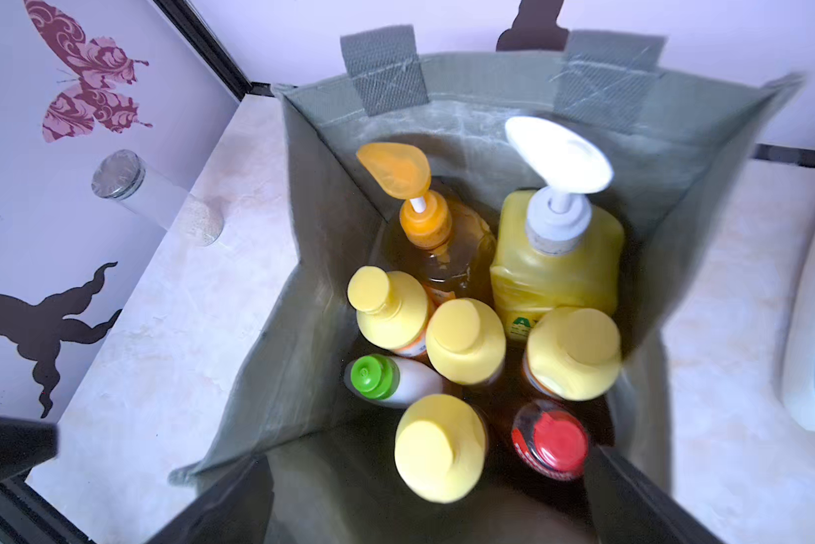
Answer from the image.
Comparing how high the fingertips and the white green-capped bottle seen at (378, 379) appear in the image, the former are lower.
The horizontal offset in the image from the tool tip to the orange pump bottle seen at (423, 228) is 0.6 centimeters left.
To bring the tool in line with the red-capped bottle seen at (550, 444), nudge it right.
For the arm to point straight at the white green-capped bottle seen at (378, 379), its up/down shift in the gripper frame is 6.9 centimeters down.
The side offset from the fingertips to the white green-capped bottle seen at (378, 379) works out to 3.6 centimeters left.
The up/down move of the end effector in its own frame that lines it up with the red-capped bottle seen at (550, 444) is 7.6 centimeters down.
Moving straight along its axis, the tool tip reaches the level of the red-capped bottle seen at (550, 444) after 7.0 centimeters.
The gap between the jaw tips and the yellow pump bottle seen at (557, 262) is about 14.7 centimeters.
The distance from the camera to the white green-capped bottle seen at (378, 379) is 22.6 centimeters.
